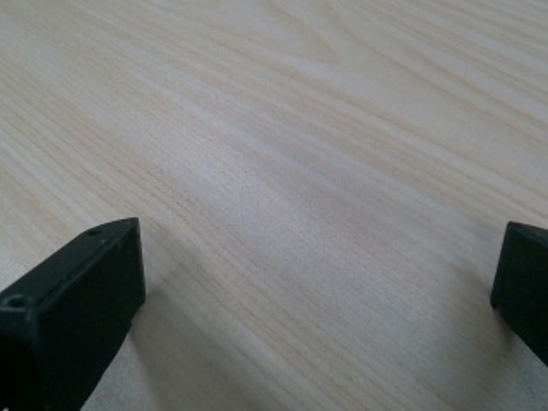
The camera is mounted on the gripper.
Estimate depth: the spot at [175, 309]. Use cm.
9.8 cm.
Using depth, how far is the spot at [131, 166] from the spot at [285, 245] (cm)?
5.5 cm.
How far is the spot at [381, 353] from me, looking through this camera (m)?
0.091 m.
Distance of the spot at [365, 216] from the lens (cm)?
10.9 cm.
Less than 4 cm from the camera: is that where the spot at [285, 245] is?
No.
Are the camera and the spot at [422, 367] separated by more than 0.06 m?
Yes.
